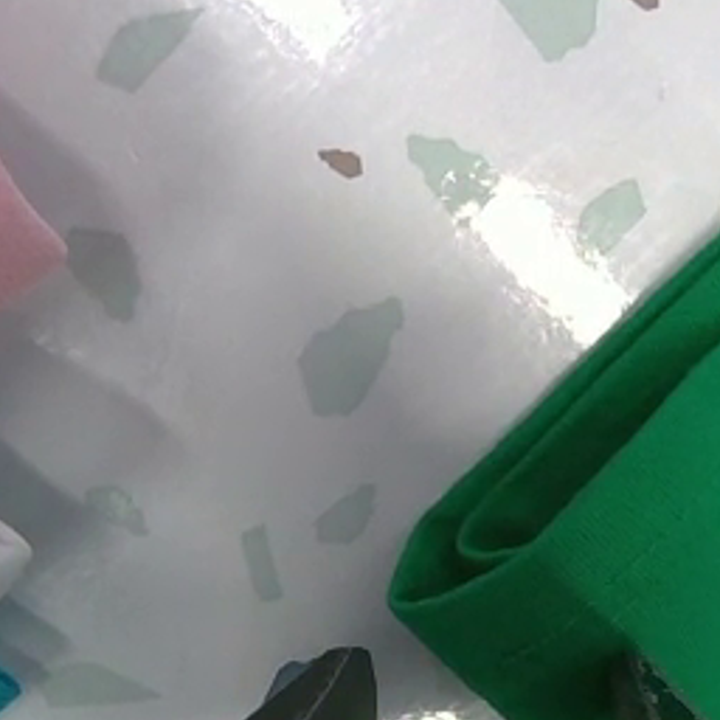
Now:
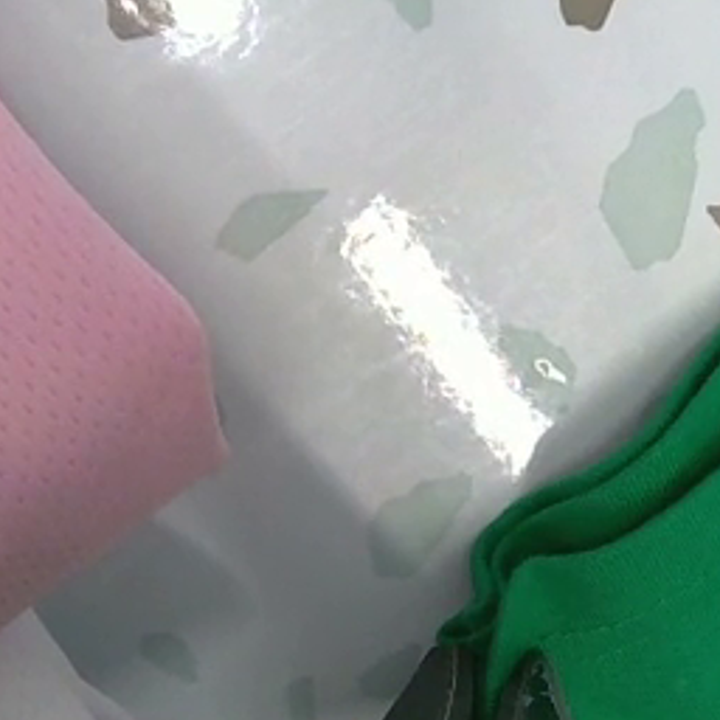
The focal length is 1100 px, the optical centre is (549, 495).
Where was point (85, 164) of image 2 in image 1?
out of view
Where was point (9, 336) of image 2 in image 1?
out of view
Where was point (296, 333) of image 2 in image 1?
[194, 163]
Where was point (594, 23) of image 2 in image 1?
out of view
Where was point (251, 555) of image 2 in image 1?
[183, 401]
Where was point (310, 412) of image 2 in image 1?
[220, 245]
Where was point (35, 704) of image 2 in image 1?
out of view
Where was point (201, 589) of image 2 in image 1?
[137, 439]
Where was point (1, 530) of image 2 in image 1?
out of view
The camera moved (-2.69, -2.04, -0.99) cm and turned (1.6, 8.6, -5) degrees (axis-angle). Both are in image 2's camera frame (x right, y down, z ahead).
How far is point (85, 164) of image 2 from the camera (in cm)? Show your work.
Match in image 1: out of view, so can't triangulate
Depth ≈ 12.1 cm
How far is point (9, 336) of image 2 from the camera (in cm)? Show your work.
Match in image 1: out of view, so can't triangulate
Depth ≈ 7.8 cm
